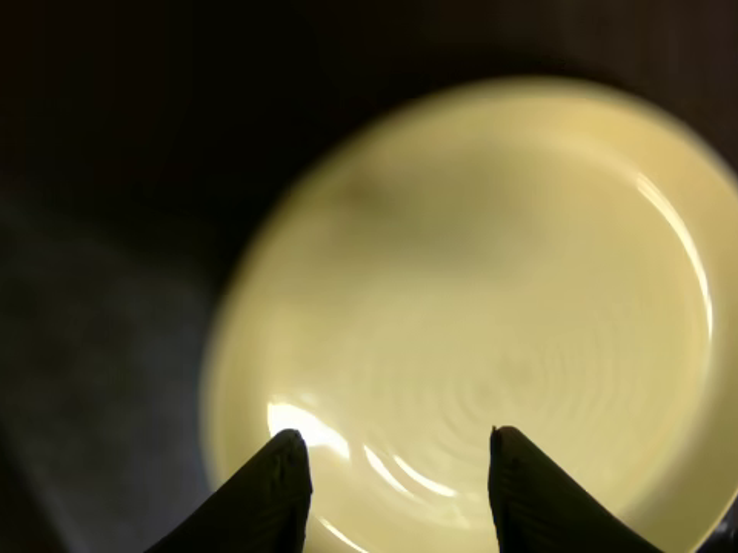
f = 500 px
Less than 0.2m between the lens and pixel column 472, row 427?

Yes.

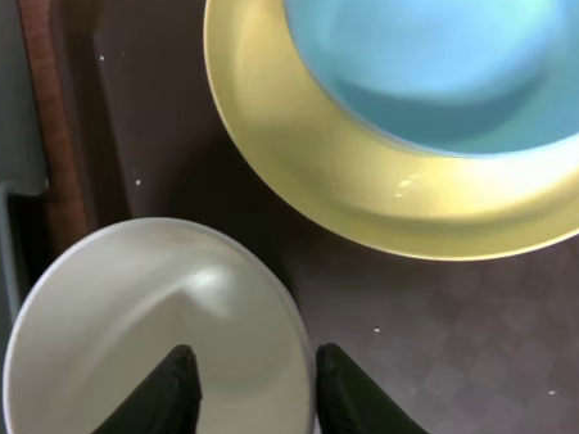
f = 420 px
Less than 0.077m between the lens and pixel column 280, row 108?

No.

